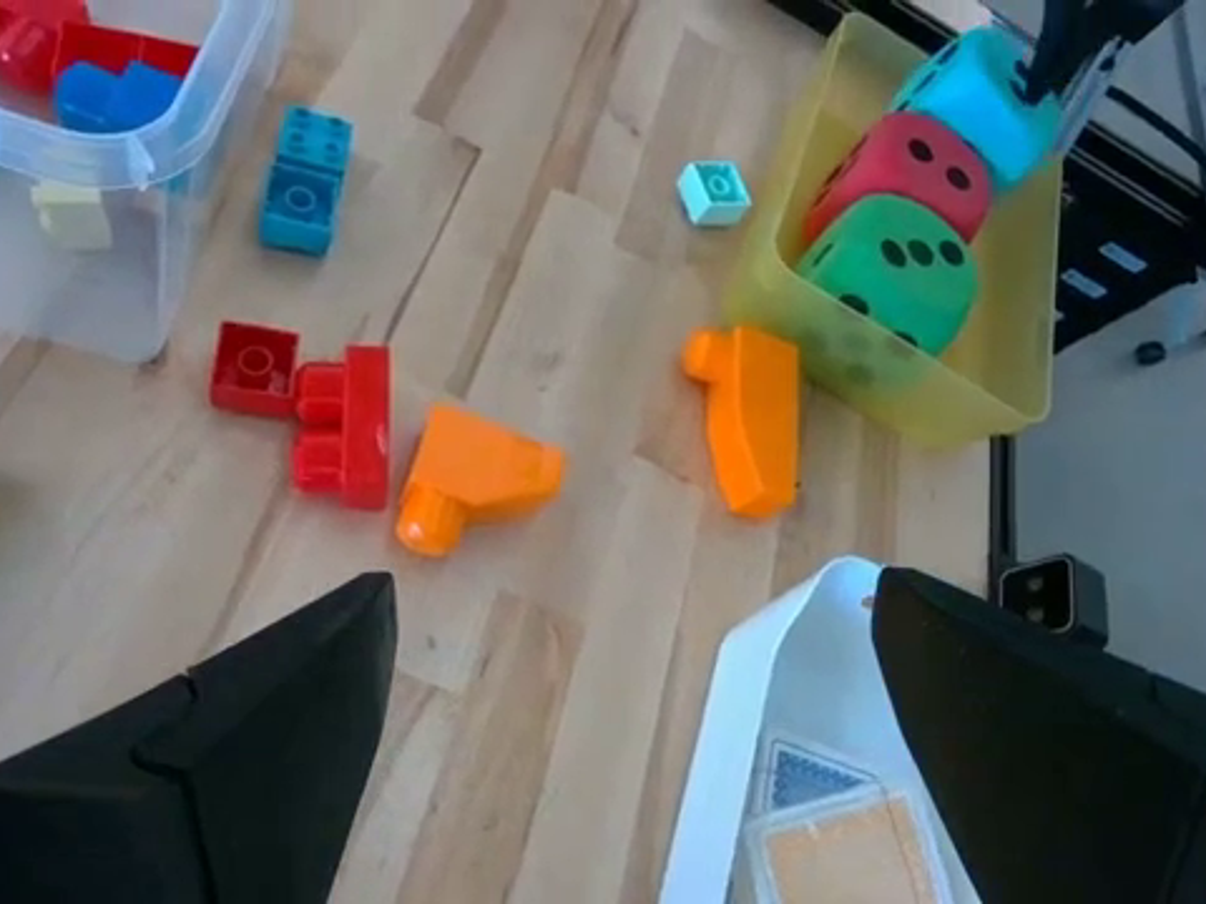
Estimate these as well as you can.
### Which side of the green die near (888, 262), right or left as the camera sees it, would you poke so that it slides closer to the red block near (340, 448)?
Right.

### Suppose the robot is aiming for the orange block near (742, 362) but is positioned above the red block near (340, 448) by mistake. To fix this, should it move left or right?
Right.

### If the green die near (888, 262) were slid straight up to the top edge of the photo, would it still be in the left half?
No.

